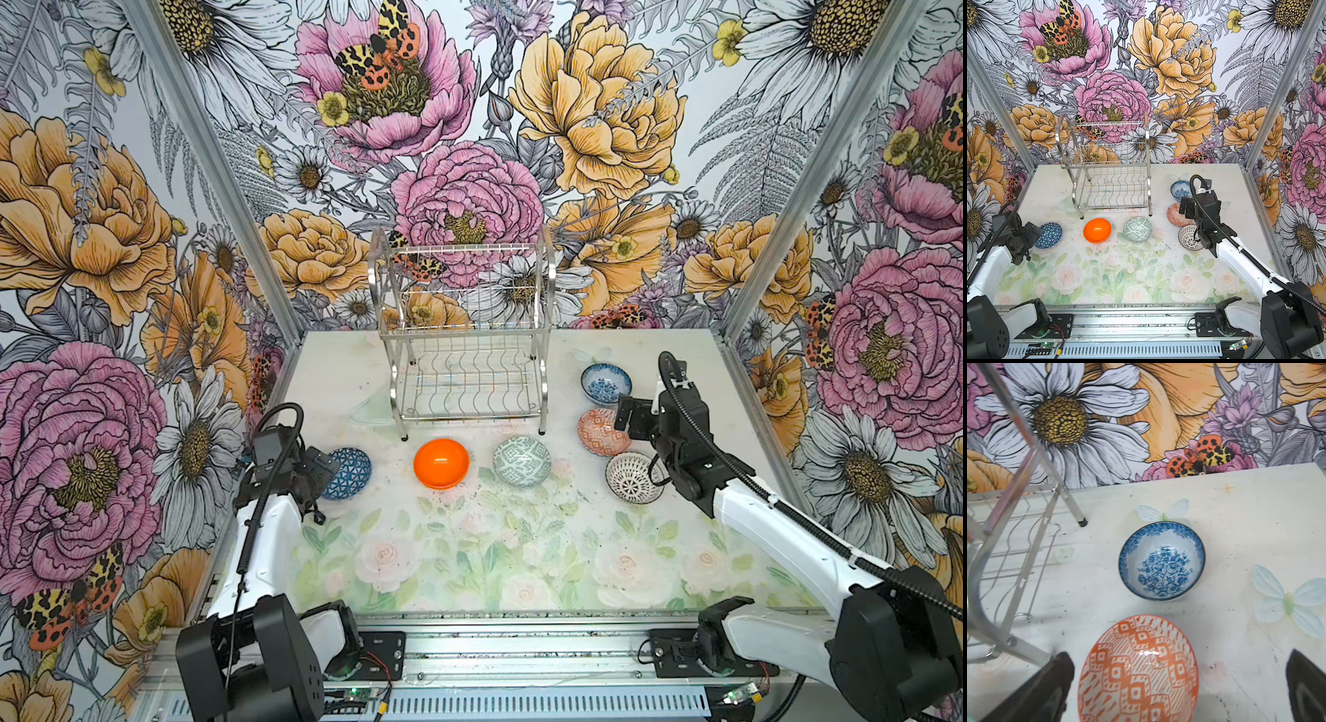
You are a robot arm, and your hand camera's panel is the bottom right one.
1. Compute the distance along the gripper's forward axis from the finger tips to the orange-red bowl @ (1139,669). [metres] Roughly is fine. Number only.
0.10
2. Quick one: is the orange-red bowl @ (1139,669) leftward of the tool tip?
Yes
